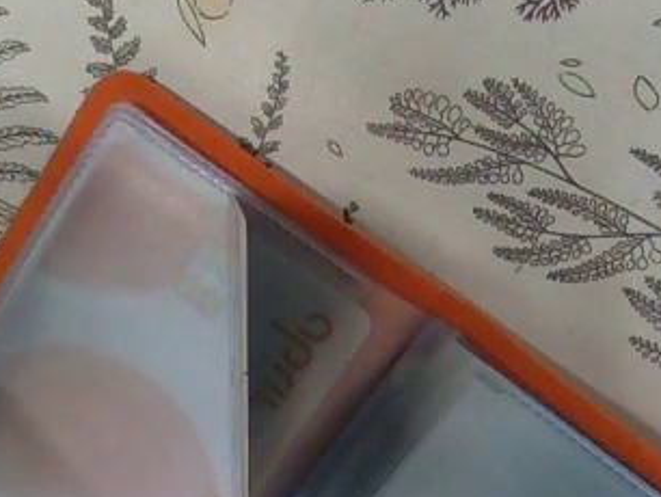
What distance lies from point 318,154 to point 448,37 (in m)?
0.03

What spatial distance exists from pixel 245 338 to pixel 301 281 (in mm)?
14

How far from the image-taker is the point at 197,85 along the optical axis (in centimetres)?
14.7

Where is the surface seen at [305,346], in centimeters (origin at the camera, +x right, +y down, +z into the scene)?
(-0.4, 1.7, 14.3)

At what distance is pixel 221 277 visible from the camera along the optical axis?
0.14 m

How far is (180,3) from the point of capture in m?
0.15

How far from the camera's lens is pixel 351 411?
5.64 inches

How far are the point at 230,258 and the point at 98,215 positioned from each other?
26 millimetres

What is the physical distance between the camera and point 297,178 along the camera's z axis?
0.481 feet

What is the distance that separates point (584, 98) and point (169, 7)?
71mm

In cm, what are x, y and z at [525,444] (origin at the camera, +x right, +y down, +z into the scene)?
(3.1, 3.2, 14.0)

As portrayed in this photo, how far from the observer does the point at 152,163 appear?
0.14m

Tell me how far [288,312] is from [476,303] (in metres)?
0.03

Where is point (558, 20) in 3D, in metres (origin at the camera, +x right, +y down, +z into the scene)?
(0.035, -0.036, 0.138)

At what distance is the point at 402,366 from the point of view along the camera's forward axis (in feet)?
0.47

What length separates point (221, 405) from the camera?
14.6 centimetres

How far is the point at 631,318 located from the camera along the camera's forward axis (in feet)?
0.46
